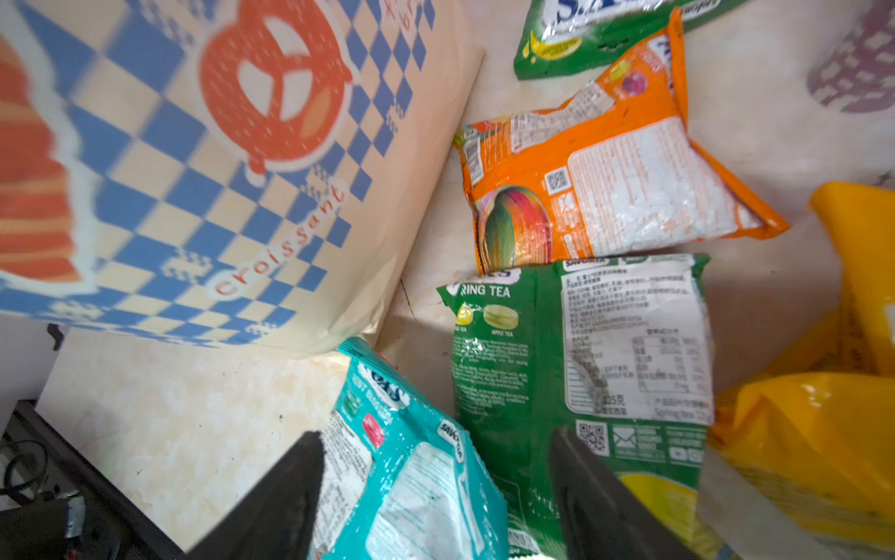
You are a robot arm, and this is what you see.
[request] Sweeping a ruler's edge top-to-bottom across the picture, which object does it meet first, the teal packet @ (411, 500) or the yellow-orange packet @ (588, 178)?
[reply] the yellow-orange packet
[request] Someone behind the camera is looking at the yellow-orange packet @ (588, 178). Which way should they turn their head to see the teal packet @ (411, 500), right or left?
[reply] left
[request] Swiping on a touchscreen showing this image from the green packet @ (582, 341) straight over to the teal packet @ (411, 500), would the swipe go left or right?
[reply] left
